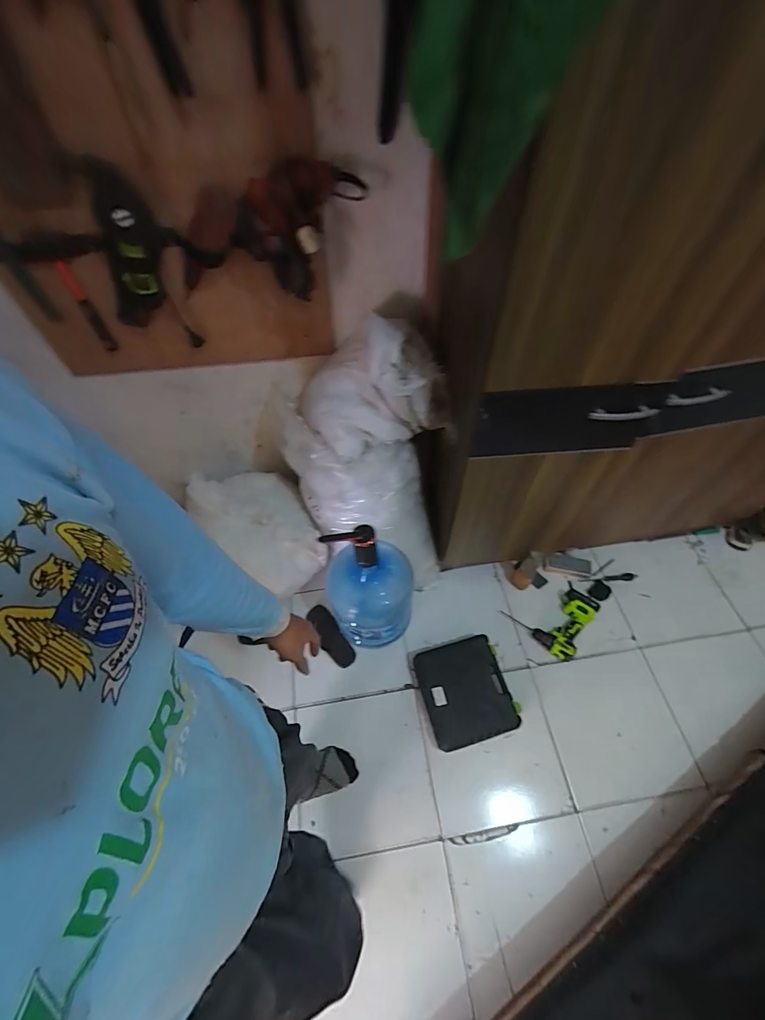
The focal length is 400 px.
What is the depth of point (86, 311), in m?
0.879
